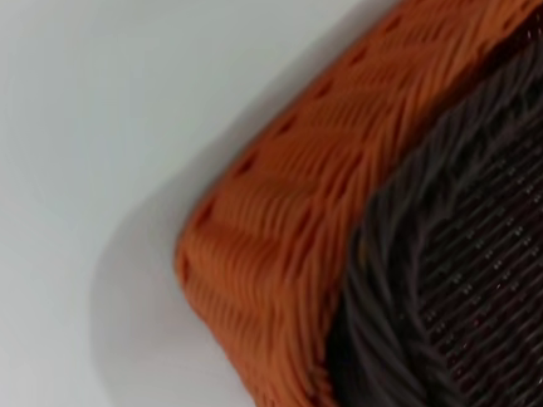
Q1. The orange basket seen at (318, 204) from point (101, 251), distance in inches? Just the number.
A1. 3.3

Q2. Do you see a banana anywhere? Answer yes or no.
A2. No.

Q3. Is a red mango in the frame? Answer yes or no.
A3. No.

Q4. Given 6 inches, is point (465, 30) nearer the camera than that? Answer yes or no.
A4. No.

